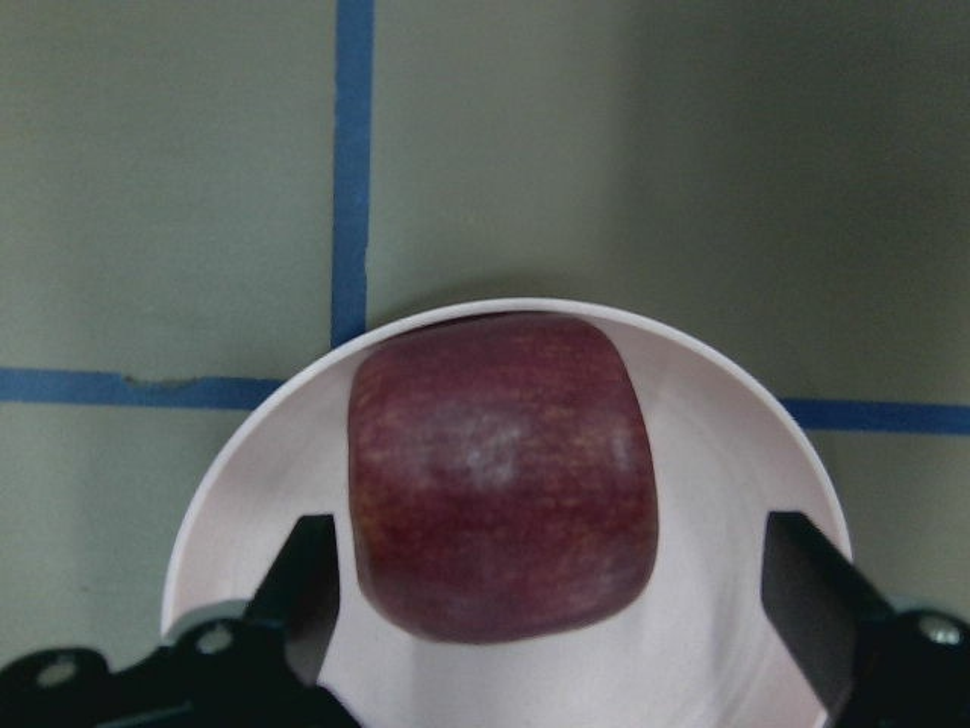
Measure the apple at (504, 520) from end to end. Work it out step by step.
Real span ≈ 6.9 cm
Opposite edges: (480, 318), (519, 637)
Apparent span = √((519 − 480)² + (637 − 318)²) = 321 px
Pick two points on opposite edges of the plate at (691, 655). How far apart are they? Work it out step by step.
Real span ≈ 17.8 cm
Opposite edges: (187, 513), (841, 513)
Apparent span = 841 − 187 = 654 px
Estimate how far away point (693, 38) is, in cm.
19.4
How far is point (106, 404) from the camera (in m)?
0.204
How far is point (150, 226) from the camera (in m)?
0.194
